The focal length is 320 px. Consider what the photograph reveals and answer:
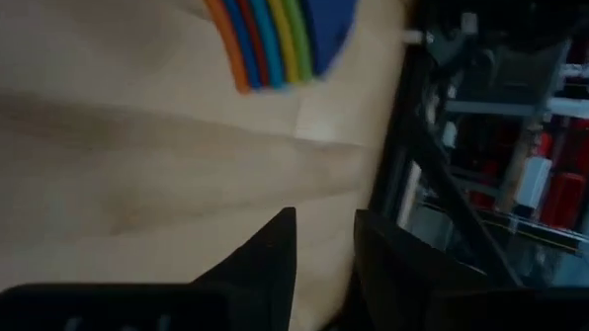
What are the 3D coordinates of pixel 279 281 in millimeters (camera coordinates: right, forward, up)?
(-3, 63, -23)

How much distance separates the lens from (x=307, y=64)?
10.2 centimetres

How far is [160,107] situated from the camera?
133 mm

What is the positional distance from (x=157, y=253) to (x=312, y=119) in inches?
5.19

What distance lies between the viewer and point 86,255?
0.123 metres

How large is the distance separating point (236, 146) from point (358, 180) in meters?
0.177

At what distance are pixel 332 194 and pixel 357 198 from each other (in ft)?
0.190

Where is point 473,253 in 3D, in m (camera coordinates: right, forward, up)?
(0.173, 0.303, -0.085)

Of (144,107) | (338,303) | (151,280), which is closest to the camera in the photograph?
(144,107)

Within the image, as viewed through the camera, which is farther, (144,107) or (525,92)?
(525,92)

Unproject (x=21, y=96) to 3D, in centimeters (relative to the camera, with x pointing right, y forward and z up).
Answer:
(-8.1, 9.6, 2.1)

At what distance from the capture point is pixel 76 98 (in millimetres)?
107

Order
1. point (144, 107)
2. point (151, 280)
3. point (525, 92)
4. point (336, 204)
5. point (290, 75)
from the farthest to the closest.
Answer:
point (525, 92) > point (336, 204) > point (151, 280) > point (144, 107) > point (290, 75)

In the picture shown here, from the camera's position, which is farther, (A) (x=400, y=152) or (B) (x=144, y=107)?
(A) (x=400, y=152)

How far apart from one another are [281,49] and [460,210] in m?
0.278

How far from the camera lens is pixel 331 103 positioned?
0.793 ft

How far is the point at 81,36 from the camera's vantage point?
104 mm

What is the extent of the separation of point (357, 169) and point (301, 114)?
119 millimetres

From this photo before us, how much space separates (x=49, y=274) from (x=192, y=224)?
60 mm

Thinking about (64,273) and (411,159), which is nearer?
(64,273)

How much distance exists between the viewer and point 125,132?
12.3cm

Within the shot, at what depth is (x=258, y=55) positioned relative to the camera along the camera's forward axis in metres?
0.100

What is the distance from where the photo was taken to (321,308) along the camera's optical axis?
33.1 cm
